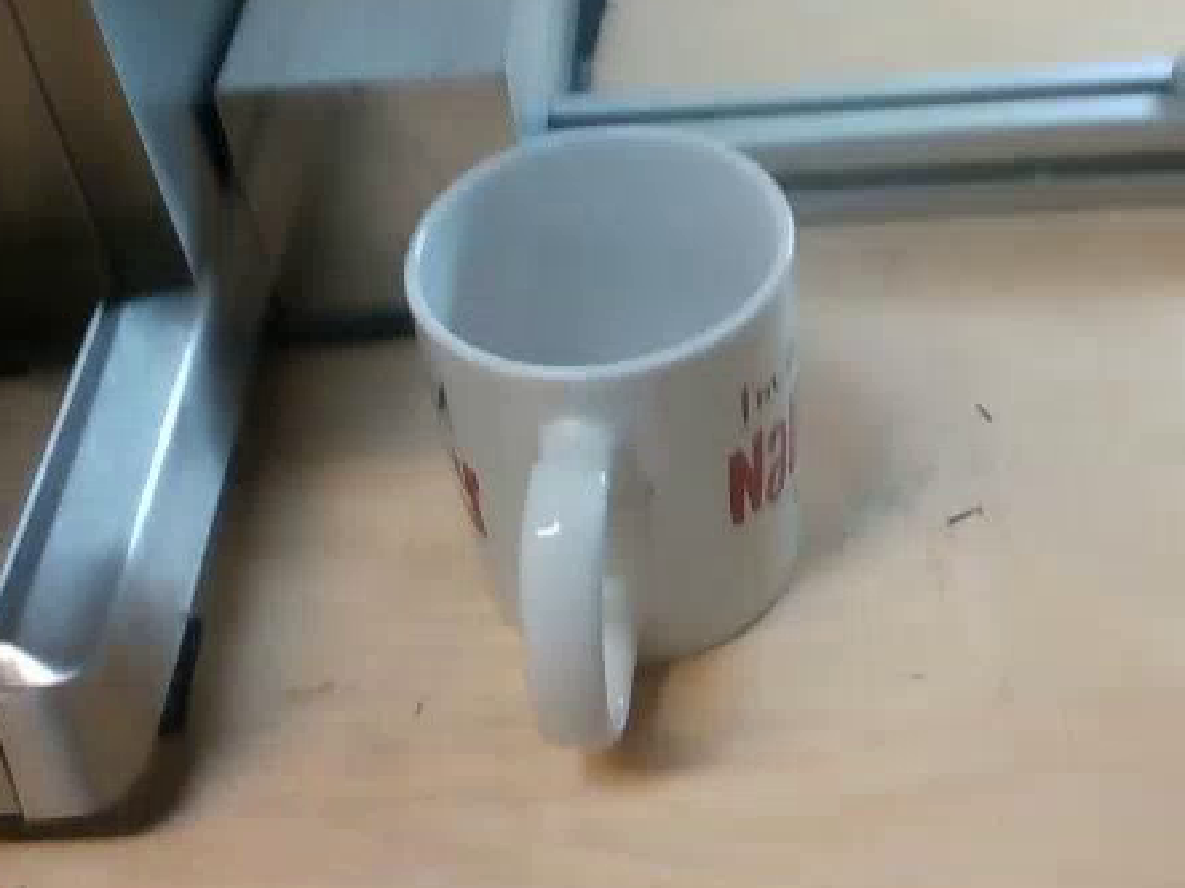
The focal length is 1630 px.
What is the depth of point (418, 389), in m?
0.449
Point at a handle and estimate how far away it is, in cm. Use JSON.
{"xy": [576, 608], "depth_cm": 30.3}
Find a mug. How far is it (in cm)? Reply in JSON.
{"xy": [600, 282], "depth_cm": 37.7}
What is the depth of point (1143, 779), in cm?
34.1
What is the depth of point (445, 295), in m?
0.344
